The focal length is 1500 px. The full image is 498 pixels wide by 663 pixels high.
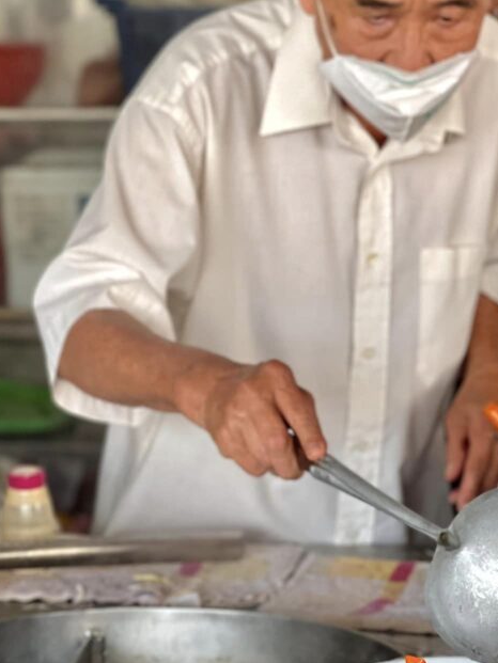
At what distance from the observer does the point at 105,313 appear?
205 cm

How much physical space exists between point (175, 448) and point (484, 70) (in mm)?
818

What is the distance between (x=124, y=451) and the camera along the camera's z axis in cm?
251

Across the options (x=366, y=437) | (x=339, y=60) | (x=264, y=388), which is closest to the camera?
(x=264, y=388)

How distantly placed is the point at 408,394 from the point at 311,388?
0.17 m

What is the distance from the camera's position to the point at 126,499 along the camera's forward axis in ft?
8.08

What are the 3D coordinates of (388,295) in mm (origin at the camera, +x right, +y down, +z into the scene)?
(223, -58, 2399)

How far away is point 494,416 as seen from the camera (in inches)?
77.9

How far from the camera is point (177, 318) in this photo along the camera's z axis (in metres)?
2.40

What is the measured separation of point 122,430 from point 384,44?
0.83 metres

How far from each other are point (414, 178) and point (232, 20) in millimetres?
383

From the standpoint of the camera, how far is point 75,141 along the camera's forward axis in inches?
146

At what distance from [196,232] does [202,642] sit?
2.17 ft

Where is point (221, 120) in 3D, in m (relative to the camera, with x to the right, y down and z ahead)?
(-0.04, -0.32, 2.29)

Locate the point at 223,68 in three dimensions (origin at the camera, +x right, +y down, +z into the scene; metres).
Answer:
(-0.04, -0.40, 2.31)

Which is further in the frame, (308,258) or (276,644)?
(308,258)

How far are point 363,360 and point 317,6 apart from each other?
0.58 meters

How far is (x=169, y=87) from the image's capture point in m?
2.24

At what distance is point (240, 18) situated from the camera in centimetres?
239

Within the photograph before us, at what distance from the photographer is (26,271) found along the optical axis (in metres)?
3.63

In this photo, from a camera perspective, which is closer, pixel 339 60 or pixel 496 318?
pixel 339 60

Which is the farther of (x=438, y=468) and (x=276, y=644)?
(x=438, y=468)

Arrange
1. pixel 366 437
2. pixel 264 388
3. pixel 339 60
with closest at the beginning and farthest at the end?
pixel 264 388 < pixel 339 60 < pixel 366 437
